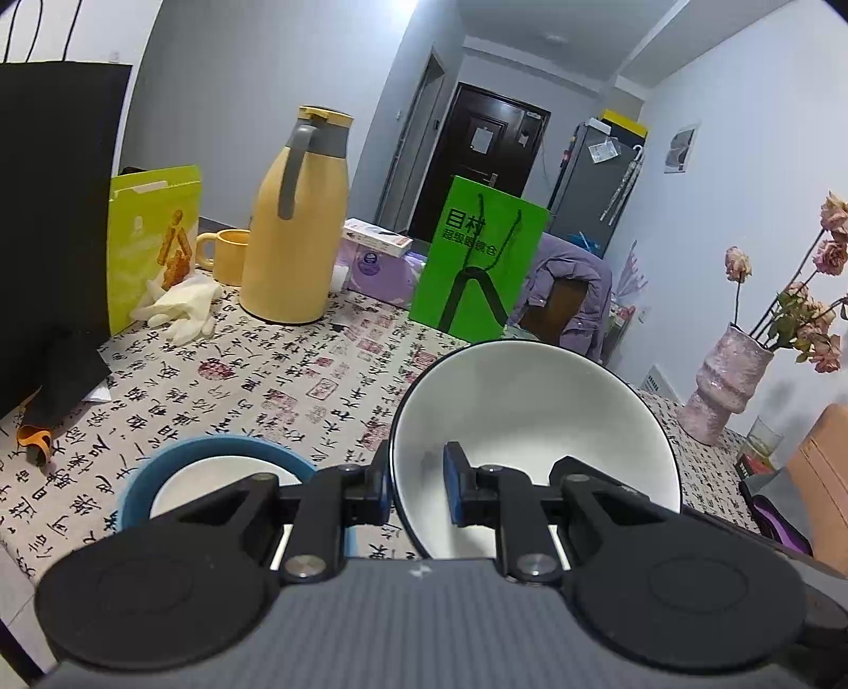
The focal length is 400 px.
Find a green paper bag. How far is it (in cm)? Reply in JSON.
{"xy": [487, 235], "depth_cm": 65.8}
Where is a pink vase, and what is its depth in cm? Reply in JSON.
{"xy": [729, 376], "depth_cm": 61.7}
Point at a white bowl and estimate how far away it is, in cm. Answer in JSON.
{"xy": [522, 405], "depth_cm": 17.7}
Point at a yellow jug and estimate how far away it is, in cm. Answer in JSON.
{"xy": [301, 199], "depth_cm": 49.0}
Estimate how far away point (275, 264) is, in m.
0.530
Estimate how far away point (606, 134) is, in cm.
262.3
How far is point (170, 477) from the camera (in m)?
0.223
